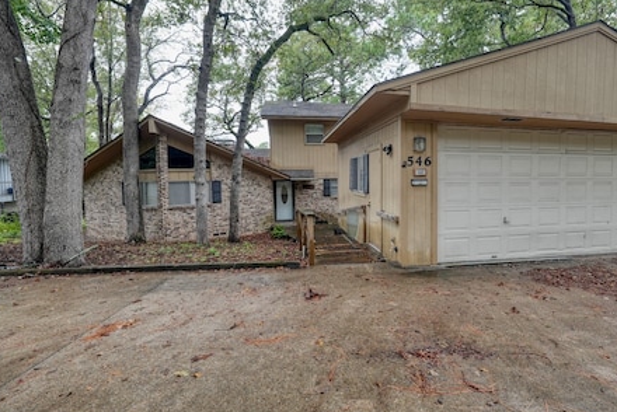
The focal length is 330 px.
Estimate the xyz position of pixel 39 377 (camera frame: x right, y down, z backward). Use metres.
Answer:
(-1.97, 1.27, -2.85)

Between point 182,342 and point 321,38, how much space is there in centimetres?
928

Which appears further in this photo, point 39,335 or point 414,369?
point 39,335

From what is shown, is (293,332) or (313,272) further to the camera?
(313,272)

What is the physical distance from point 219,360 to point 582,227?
6.97m

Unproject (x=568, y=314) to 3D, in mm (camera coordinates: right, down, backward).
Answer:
(3016, 1253, -3545)

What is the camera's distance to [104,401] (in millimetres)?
2494

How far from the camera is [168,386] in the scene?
262 cm

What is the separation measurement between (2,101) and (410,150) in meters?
6.93

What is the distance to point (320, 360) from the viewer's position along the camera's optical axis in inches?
112

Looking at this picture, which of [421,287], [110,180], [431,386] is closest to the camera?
[431,386]

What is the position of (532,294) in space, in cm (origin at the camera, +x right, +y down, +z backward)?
(305, 121, -422)

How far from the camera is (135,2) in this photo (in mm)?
9920

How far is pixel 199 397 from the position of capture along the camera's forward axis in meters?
2.46

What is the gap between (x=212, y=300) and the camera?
14.7 feet

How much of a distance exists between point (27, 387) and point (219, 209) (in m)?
10.8

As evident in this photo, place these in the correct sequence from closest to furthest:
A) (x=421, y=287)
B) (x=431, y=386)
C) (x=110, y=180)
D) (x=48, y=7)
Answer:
(x=431, y=386), (x=421, y=287), (x=110, y=180), (x=48, y=7)

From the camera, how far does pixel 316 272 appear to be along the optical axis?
5638mm

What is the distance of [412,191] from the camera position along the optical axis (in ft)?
18.0

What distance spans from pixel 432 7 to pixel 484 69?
8226mm

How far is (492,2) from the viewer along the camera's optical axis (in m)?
10.3

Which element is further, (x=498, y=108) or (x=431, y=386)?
(x=498, y=108)

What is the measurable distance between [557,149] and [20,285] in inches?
361
